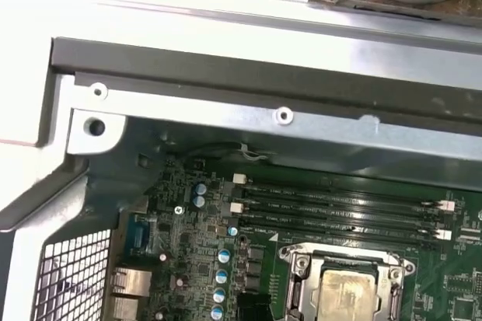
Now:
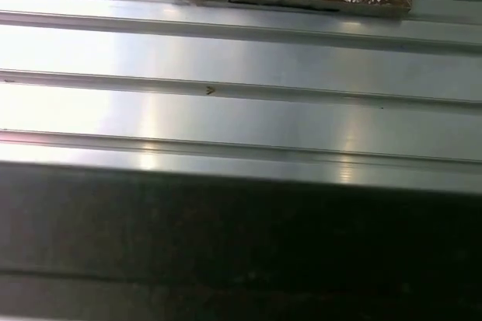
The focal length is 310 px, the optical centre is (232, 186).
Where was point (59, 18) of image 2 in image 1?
[220, 12]
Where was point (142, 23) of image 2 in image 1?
[285, 21]
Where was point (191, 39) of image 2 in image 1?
[323, 36]
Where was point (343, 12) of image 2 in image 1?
[443, 22]
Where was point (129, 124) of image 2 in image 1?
hidden
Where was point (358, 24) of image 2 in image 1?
[455, 31]
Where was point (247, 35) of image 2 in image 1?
[367, 36]
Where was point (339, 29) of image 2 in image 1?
[440, 35]
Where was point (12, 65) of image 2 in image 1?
[183, 48]
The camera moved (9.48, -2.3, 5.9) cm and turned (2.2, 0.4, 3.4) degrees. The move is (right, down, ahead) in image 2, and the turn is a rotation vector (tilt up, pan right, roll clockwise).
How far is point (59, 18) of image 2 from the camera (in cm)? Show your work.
In image 1: (220, 12)
Lens distortion: small
With the camera's turn undone = (220, 12) rotated by (-2.2, -0.4, -3.4) degrees = (208, 28)
Parallax in x = 208 - 59 = 149 px
Pixels from centre = 208 - 232 = -24 px
Depth = (focal length × move right - pixels from centre × move ahead) / parallax = (310 × 9.48 - (-24) × 5.9) / 149 = (2938.8 - (-141.6)) / 149 = 3080.4 / 149 = 20.7 cm
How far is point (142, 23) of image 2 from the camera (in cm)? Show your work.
In image 1: (285, 21)
Lens distortion: small
With the camera's turn undone = (285, 21) rotated by (-2.2, -0.4, -3.4) degrees = (272, 33)
Parallax in x = 272 - 142 = 130 px
Pixels from centre = 272 - 232 = 40 px
Depth = (focal length × move right - pixels from centre × move ahead) / parallax = (310 × 9.48 - 40 × 5.9) / 130 = (2938.8 - 236) / 130 = 2702.8 / 130 = 20.8 cm
